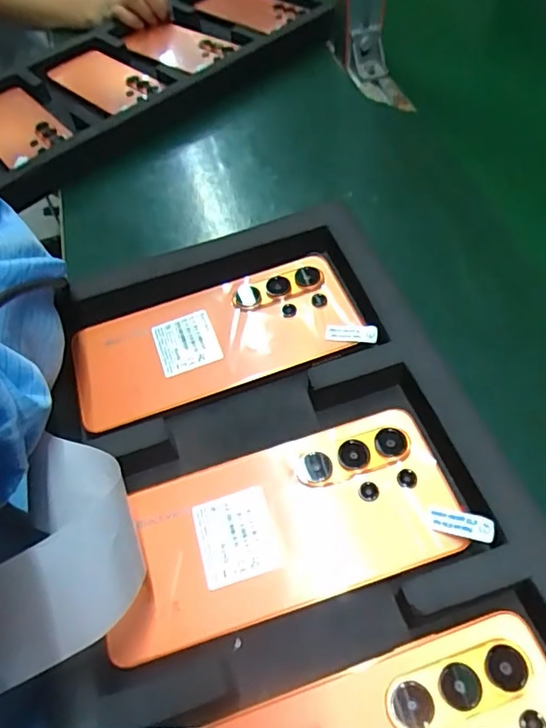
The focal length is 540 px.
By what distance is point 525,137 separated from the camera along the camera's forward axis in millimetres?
1130

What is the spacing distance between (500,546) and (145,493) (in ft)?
0.546

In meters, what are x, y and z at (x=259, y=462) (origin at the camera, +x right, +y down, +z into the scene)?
(-0.007, 0.050, 0.275)

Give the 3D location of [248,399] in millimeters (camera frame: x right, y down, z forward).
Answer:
(-14, 20, 307)

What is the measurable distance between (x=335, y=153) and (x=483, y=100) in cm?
74.5

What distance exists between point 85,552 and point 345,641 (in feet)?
0.393

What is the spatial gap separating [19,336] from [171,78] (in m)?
0.466

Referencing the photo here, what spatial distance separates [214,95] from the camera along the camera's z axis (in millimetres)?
597

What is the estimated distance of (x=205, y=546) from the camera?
0.829ft

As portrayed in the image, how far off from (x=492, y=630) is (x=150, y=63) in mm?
667

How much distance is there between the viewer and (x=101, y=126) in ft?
1.845

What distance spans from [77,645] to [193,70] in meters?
0.617

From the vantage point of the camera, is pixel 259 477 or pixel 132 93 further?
pixel 132 93

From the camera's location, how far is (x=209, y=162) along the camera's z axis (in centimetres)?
54.9

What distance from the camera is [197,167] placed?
0.548 meters

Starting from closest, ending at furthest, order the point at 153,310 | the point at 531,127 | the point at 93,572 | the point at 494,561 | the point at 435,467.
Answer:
the point at 93,572 < the point at 494,561 < the point at 435,467 < the point at 153,310 < the point at 531,127

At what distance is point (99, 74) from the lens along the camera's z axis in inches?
24.95

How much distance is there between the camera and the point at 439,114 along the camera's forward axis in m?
0.585

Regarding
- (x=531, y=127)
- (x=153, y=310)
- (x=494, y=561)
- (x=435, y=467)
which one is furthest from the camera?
(x=531, y=127)

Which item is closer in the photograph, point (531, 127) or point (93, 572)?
point (93, 572)

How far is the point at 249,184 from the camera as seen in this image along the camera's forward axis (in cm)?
53.2

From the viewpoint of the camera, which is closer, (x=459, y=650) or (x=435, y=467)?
(x=459, y=650)

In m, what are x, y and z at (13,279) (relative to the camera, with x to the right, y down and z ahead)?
(-0.118, -0.038, 0.242)
